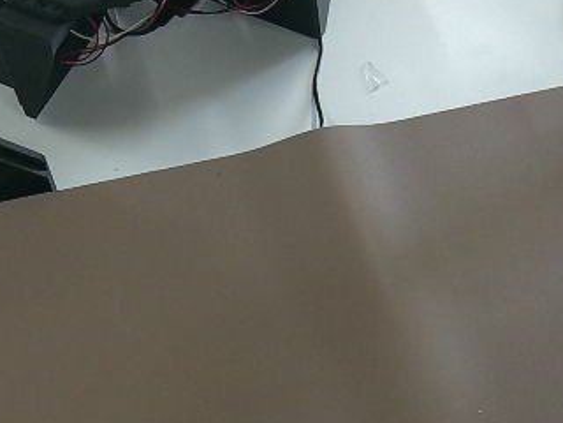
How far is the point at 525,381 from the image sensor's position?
0.518 metres

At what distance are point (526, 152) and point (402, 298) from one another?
0.147 metres

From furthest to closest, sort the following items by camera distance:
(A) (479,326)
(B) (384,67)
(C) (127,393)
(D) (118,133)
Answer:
(B) (384,67) → (D) (118,133) → (A) (479,326) → (C) (127,393)

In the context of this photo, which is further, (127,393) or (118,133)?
(118,133)

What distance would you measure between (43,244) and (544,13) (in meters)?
0.514

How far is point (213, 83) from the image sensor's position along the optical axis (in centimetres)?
72.7

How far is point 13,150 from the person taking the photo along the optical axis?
0.529m

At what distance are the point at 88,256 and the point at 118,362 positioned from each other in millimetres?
76

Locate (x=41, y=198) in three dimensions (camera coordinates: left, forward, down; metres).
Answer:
(0.163, 0.548, -0.009)

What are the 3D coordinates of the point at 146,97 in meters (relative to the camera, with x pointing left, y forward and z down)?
(0.117, 0.715, -0.098)

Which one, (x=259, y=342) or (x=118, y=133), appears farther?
(x=118, y=133)

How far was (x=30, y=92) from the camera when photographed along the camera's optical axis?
66.0 cm

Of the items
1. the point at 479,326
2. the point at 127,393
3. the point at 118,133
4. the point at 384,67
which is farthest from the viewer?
the point at 384,67

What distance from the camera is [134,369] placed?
1.642 ft

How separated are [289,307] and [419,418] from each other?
0.107 m

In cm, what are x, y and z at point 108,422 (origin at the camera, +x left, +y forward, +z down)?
(10.5, 48.4, 12.8)

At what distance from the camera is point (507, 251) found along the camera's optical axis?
0.558 m

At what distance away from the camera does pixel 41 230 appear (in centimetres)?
53.8

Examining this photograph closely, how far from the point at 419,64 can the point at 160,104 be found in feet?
0.764

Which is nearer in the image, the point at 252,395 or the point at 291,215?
the point at 252,395

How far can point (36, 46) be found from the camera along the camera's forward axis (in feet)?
1.970

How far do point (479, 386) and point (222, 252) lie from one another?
0.185 meters

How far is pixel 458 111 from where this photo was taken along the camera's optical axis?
0.606 meters
